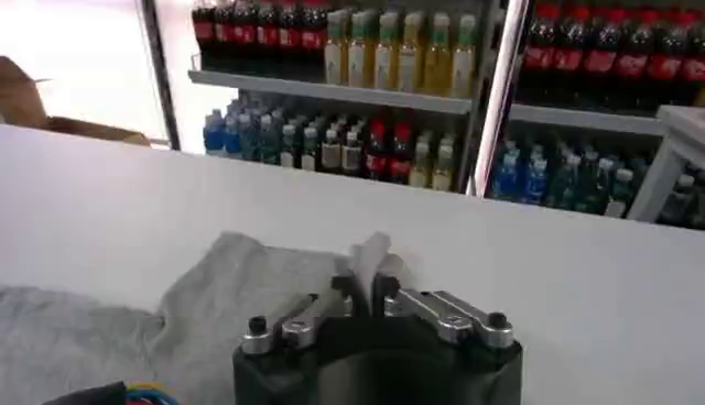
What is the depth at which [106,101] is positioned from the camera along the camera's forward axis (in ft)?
6.54

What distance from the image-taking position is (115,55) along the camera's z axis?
2.00m

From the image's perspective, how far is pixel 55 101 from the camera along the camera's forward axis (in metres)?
1.97

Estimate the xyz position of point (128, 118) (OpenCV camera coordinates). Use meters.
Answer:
(-1.226, -0.487, 1.939)

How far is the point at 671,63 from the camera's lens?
30.83 inches

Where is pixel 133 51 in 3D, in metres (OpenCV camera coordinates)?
(-1.206, -0.853, 1.951)

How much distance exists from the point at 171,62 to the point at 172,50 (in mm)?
38

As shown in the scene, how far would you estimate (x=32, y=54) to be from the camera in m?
2.12

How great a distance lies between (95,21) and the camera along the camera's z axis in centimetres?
191.9

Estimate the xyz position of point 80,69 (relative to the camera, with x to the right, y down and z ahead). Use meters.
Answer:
(-1.614, -0.814, 2.110)

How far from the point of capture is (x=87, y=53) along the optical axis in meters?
2.04

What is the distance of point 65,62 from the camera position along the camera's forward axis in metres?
2.10

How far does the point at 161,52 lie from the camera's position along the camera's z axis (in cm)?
113.5

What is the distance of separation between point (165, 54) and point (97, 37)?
4.059ft
